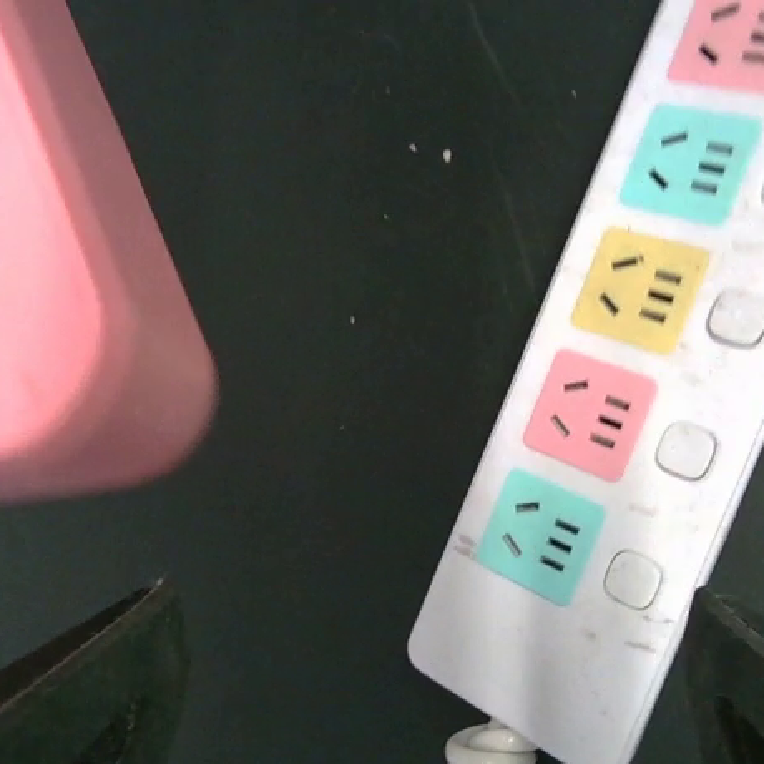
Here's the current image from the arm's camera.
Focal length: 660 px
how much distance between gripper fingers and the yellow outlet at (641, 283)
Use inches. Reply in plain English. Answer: About 5.7 inches.
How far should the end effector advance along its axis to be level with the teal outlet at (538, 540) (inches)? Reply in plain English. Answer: 3.9 inches or so.
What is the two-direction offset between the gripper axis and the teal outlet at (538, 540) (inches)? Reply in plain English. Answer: You'd move 1.3 inches right and 2.3 inches down.
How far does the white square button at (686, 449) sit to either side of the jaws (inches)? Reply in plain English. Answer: Looks like 2.9 inches right.
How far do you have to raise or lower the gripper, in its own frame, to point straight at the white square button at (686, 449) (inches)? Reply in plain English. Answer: The gripper should go 1.0 inches down.
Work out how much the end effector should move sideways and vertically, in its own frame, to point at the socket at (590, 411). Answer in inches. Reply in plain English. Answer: It's 1.9 inches right and 0.8 inches down.
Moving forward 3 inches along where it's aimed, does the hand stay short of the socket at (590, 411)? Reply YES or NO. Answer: YES
